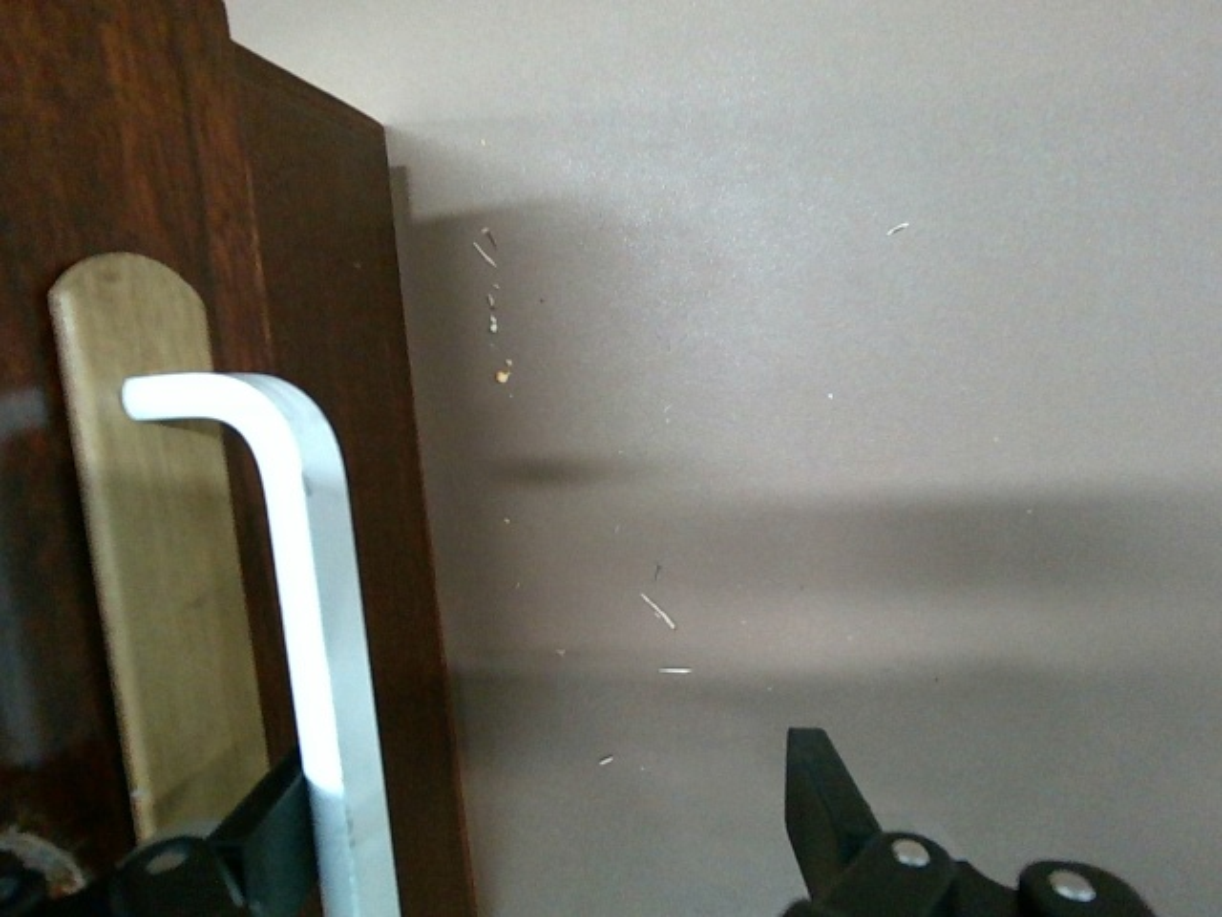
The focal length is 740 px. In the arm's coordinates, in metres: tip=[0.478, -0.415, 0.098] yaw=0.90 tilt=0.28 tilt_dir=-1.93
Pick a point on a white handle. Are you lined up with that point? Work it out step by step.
White handle: pixel (273, 415)
Going straight down, the gripper lands at: (664, 590)
Error right in the image ≈ -0.034 m
Error up in the image ≈ 0.079 m
Image right, in the arm's axes = (cos(yaw), sin(yaw)) = (cos(0.90), sin(0.90)) = (0.622, 0.783)
Image up, in the arm's axes = (-sin(yaw), cos(yaw)) = (-0.783, 0.622)
Move = error right × image right + error up × image up = -0.034 × (0.622, 0.783) + 0.079 × (-0.783, 0.622) = (-0.083, 0.023) m
New position = tip + move = (0.478, -0.415) + (-0.083, 0.023) = (0.395, -0.392) m
Length of the move = √((-0.083)² + 0.023²) = 0.086 m
Lined up (within 0.02 m)? 0.086 ≥ 0.02, so no
